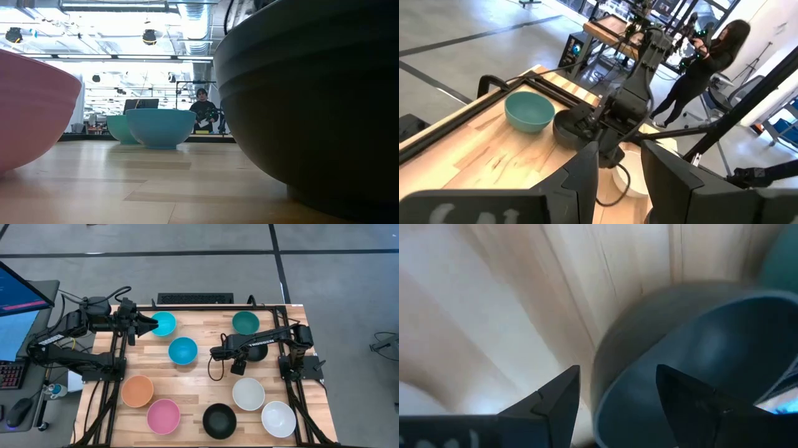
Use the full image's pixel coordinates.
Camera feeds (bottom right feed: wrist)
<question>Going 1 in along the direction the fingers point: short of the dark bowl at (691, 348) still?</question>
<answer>yes</answer>
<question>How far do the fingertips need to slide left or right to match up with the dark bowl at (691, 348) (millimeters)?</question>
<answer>right by 77</answer>
